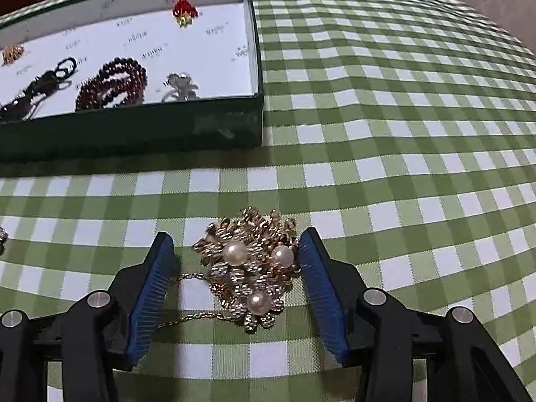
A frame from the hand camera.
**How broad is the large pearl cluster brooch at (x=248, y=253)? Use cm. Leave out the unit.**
3.8

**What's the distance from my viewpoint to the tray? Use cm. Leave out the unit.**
29.1

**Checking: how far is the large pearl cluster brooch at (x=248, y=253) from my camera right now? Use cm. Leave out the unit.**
11.8

